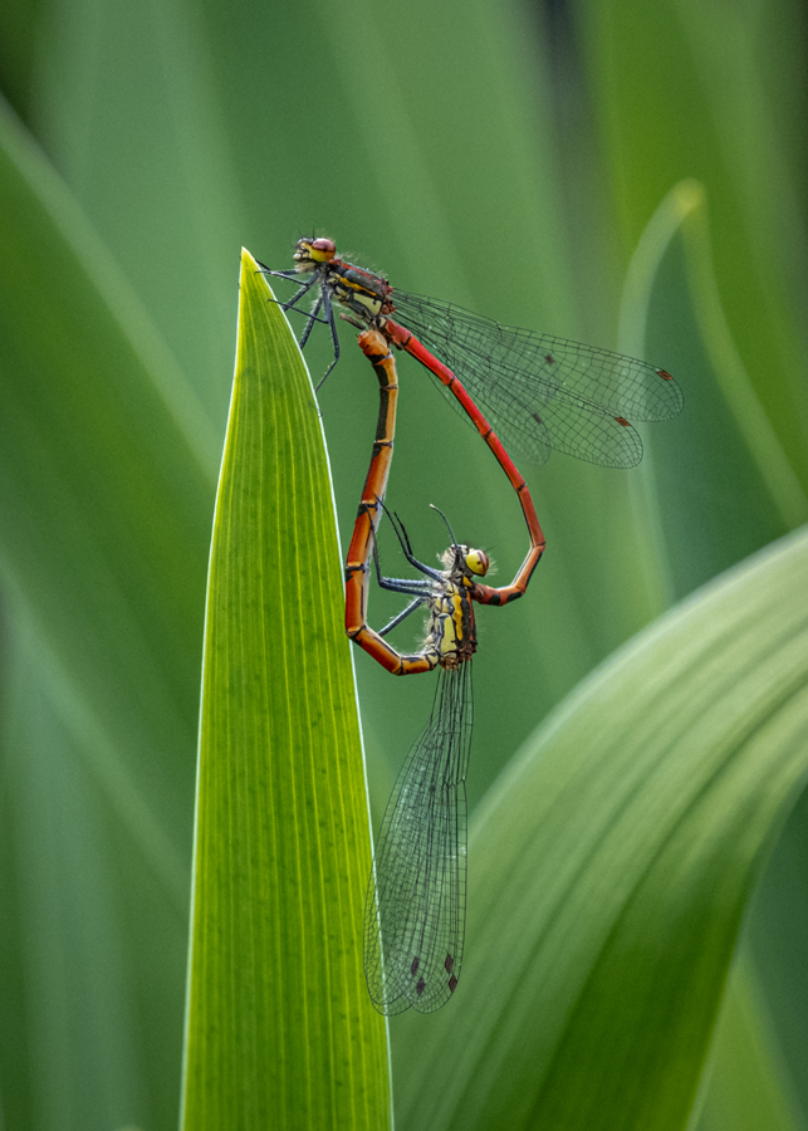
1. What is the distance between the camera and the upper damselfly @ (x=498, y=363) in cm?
7.4
